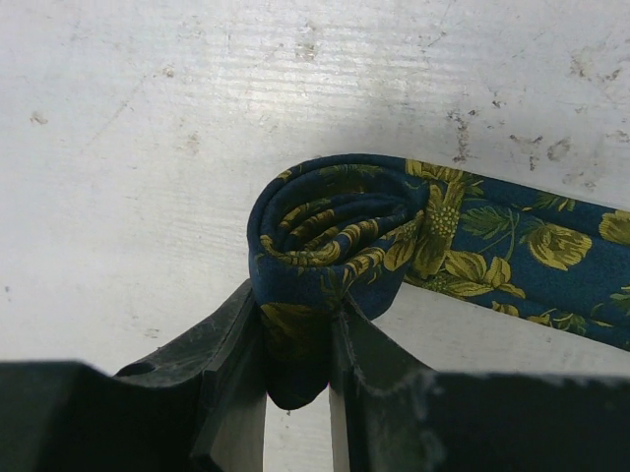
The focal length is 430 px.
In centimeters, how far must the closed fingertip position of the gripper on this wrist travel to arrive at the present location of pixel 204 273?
8.0

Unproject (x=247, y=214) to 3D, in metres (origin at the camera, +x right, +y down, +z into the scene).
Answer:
(-0.032, -0.010, 0.201)

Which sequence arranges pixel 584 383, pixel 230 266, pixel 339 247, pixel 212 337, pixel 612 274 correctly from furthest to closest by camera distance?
pixel 230 266 > pixel 612 274 > pixel 339 247 > pixel 212 337 > pixel 584 383

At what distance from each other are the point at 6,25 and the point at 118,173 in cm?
8.3

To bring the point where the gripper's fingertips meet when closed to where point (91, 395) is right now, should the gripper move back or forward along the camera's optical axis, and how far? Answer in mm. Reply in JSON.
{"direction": "back", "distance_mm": 116}

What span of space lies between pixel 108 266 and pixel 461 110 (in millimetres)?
186

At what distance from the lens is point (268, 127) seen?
189mm

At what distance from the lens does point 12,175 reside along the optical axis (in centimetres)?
21.3

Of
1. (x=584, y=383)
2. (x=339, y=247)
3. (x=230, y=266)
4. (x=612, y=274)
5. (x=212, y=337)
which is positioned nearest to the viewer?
(x=584, y=383)

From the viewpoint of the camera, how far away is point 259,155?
0.632 ft

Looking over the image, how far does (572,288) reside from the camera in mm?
176

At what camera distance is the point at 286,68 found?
181 mm

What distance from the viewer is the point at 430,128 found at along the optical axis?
0.179 m

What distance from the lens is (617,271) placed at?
0.173 meters

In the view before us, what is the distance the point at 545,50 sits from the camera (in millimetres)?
166

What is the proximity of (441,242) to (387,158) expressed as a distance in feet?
0.137

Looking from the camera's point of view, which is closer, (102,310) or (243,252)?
(243,252)

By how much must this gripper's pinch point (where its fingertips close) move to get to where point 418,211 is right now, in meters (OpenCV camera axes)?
(0.048, -0.028, 0.021)

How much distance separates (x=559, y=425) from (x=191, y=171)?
190 mm

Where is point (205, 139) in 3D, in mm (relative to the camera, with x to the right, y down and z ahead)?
(-50, -44, 194)

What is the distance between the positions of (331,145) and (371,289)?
0.072m

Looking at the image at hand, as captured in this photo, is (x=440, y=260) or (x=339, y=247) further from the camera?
(x=440, y=260)

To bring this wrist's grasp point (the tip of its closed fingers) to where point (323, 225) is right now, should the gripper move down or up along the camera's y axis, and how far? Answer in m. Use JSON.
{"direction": "up", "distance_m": 0.022}

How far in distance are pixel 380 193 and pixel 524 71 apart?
2.92 inches

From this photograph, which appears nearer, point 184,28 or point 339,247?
point 339,247

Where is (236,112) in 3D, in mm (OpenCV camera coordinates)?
(-35, -55, 189)

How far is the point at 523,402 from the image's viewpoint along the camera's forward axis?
3.2cm
